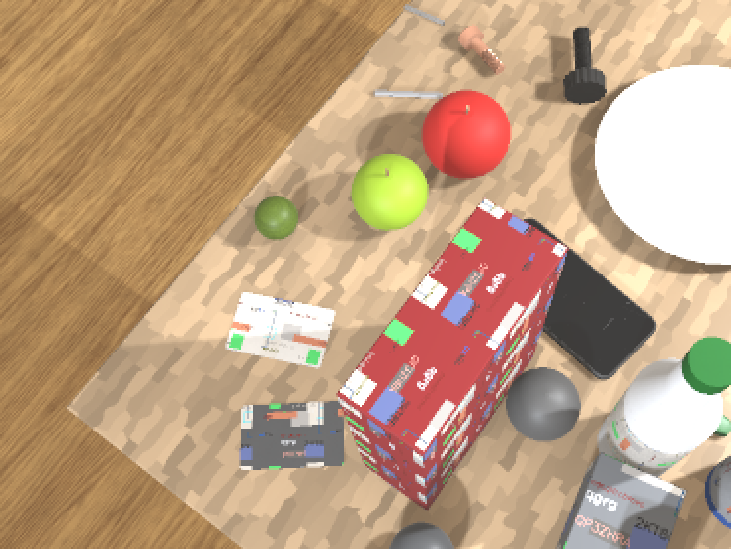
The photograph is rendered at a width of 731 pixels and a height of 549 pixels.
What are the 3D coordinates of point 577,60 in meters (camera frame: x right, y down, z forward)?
(0.200, -0.202, 0.848)

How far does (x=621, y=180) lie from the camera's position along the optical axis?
0.81 m

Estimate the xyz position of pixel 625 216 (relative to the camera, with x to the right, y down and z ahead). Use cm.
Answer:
(22.6, -5.1, 78.7)

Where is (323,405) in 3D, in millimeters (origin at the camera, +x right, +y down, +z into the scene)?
(-36, 110, 764)

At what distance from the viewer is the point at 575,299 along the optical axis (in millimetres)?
775

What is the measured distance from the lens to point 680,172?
818 millimetres

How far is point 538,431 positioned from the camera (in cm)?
70.1

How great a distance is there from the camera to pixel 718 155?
2.697 feet

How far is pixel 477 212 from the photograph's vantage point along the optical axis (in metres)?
0.57

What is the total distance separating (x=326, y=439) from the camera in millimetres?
753

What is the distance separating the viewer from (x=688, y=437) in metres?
0.59

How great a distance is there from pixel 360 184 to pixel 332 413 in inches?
7.73

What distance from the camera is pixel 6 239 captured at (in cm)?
157.5

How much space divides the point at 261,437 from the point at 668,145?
17.74 inches
